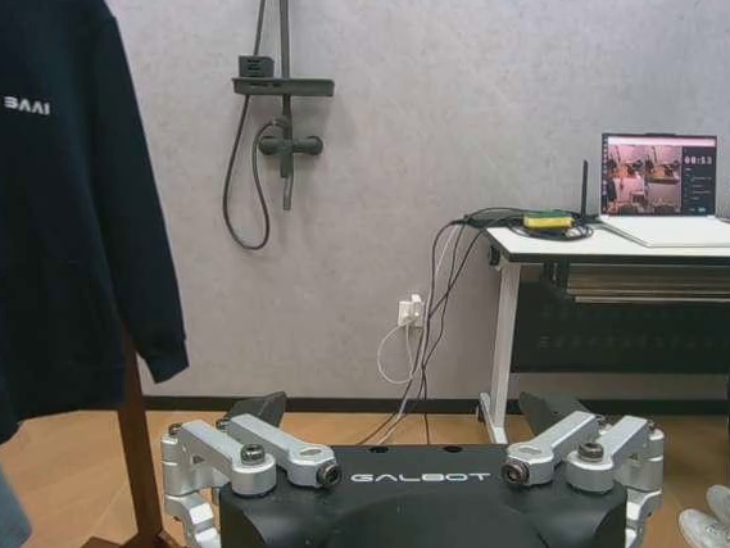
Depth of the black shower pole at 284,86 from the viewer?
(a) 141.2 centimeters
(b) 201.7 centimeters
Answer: (a)
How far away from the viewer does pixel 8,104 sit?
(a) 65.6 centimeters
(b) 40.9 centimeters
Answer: (a)
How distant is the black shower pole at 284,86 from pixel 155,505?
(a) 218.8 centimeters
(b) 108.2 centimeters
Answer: (b)
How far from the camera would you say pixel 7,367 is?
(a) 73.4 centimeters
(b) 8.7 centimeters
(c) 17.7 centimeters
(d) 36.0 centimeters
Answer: (a)
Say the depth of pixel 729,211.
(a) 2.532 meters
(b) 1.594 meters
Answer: (b)
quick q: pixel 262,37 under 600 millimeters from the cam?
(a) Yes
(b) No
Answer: (b)
